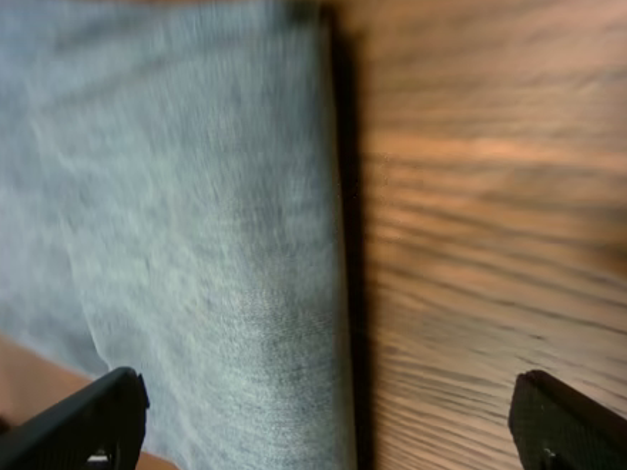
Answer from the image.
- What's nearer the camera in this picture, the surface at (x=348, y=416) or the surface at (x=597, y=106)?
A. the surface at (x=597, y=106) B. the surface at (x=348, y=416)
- A
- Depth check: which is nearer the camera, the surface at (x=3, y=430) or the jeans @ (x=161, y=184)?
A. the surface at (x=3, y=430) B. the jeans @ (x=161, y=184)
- B
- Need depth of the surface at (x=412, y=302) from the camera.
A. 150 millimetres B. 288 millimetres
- A
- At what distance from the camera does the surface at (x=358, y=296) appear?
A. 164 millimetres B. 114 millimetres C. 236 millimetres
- A
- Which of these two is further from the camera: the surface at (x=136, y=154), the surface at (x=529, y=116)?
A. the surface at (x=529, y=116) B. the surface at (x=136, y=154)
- B
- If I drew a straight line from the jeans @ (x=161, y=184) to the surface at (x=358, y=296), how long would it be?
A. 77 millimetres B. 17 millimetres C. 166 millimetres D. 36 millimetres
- A
